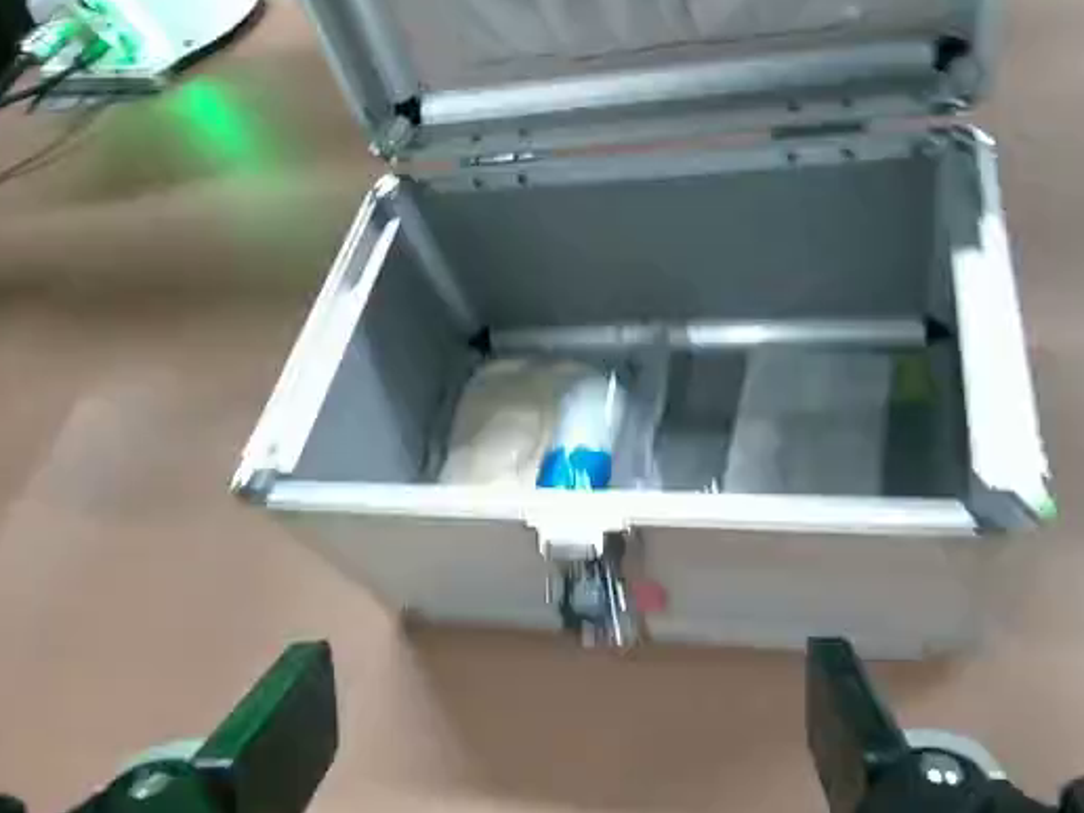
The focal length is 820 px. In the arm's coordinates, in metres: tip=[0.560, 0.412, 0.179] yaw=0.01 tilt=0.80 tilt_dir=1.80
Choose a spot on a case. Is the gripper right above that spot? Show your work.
Case: at (643, 580)
Where the gripper would land: (712, 803)
Offset right in the picture: about -0.008 m
Offset up in the picture: about 0.056 m
Picture right, in the arm's axes = (cos(yaw), sin(yaw)) = (cos(0.01), sin(0.01)) = (1.000, 0.010)
Picture up, in the arm's axes = (-sin(yaw), cos(yaw)) = (-0.010, 1.000)
Move = offset right * picture right + offset up * picture up = -0.008 * (1.000, 0.010) + 0.056 * (-0.010, 1.000) = (-0.009, 0.056) m
Goal = tip + move = (0.560, 0.412) + (-0.009, 0.056) = (0.551, 0.468) m
Length of the move = sqrt((-0.009)^2 + 0.056^2) = 0.057 m
Lined up (within 0.02 m)? 0.057 >= 0.02, so no
